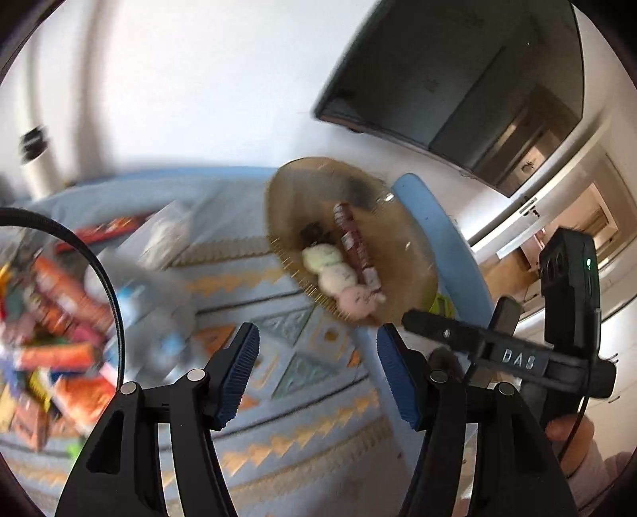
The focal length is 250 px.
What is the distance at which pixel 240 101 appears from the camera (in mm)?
254

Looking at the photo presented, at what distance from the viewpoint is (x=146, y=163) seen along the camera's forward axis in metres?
0.268

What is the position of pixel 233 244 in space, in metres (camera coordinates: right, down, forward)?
(-0.110, -0.028, 0.306)

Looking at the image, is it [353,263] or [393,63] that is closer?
[393,63]

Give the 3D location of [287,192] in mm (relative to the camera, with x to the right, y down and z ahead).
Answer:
(-42, -104, 332)

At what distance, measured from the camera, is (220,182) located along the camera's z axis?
332mm

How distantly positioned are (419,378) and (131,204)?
1.104 ft

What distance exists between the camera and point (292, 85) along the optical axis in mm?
257

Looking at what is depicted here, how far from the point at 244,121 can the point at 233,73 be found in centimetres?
8.0

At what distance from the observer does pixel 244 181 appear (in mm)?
360

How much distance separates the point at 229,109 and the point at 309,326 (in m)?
0.303

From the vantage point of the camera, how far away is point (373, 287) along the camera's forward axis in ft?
1.092

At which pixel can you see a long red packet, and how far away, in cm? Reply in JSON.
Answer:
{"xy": [354, 247], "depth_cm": 35.5}

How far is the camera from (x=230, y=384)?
73 mm

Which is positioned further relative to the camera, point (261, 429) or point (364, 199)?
point (364, 199)

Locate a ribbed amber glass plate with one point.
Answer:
(303,191)

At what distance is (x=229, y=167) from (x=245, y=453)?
397mm

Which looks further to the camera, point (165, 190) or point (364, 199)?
point (364, 199)

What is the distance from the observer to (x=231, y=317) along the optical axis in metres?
0.261
